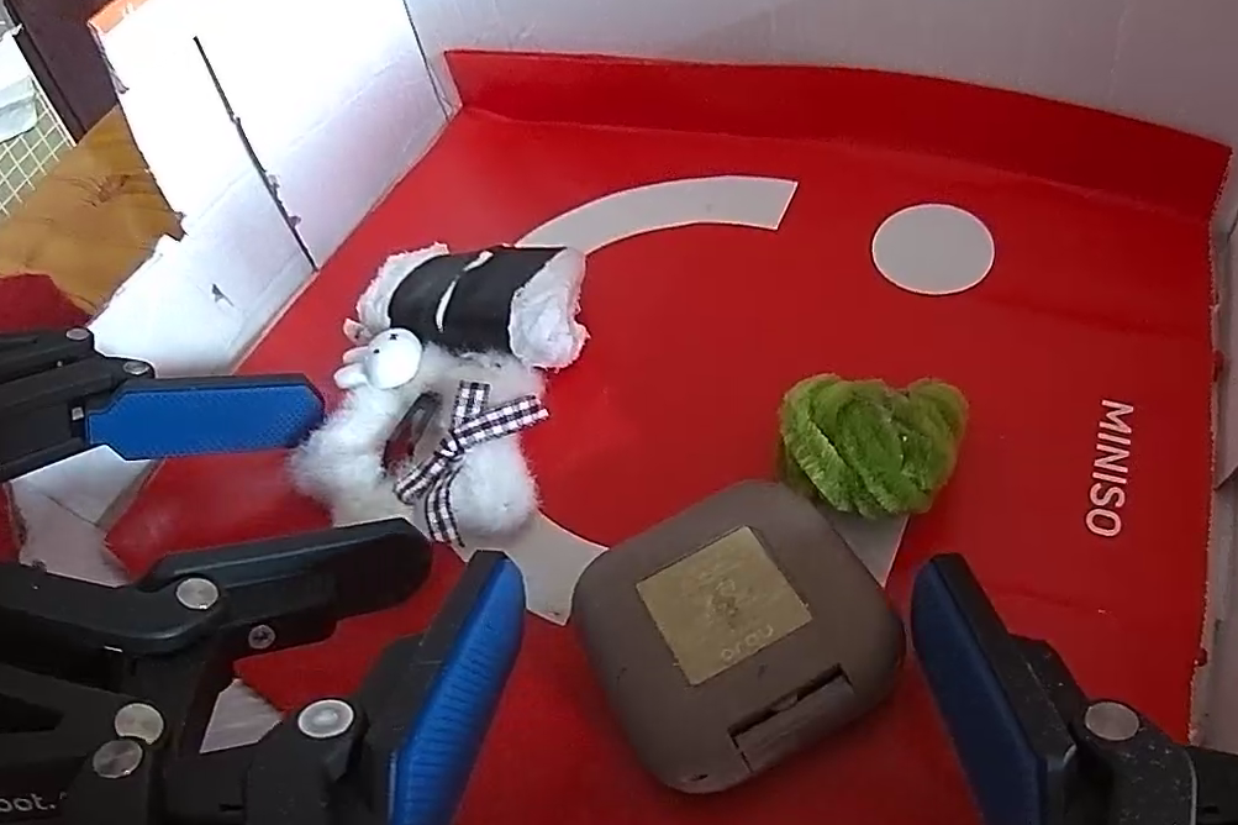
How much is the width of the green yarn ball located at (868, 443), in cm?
approx. 3.3 centimeters
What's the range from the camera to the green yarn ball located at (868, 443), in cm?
approx. 13.2 centimeters
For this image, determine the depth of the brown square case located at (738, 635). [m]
approx. 0.116 meters
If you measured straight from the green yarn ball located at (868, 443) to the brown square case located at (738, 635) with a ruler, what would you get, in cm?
approx. 4.1 centimeters
